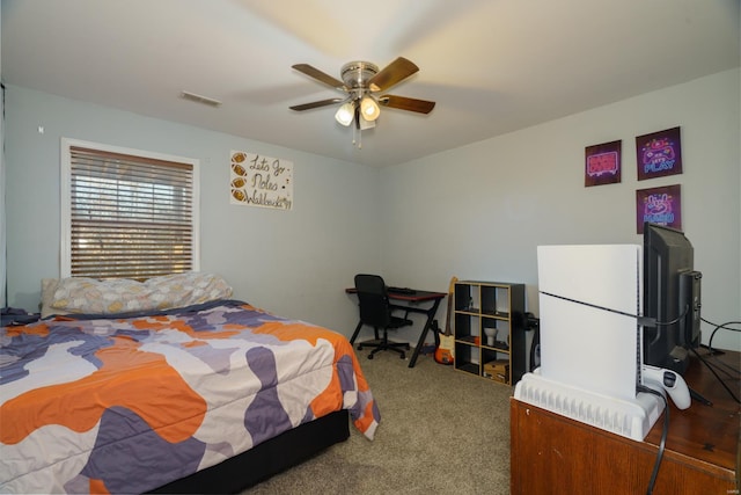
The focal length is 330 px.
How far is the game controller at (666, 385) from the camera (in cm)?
99.5
